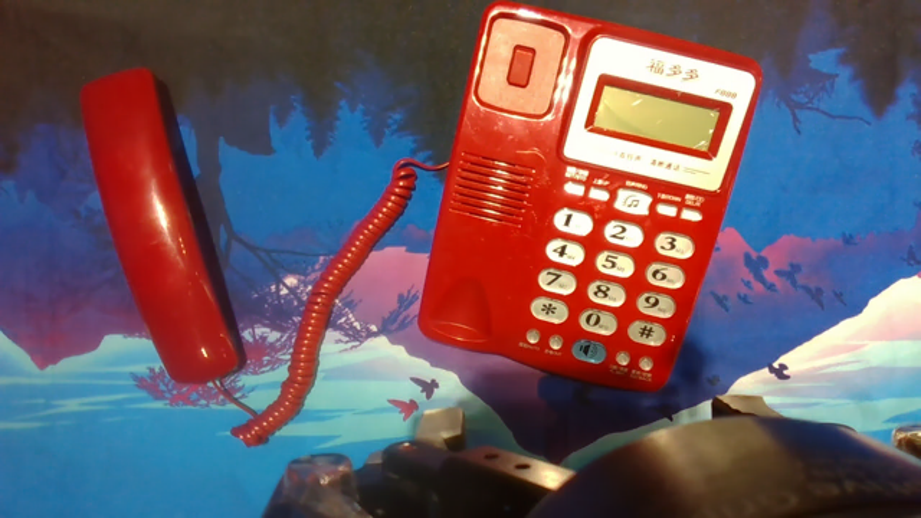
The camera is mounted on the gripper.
Between the white keypad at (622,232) and the red handset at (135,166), which has the smaller pixel column number, counting from the image's left edge: the red handset or the white keypad? the red handset
If a hand at the photo's centre retreats from the telephone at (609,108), does it go right or left? left
Is the white keypad's pixel column index in the image higher than the red handset's? yes
If this photo were printed mirror-reversed across a two-page spread, which page would the telephone be on, left or right? left
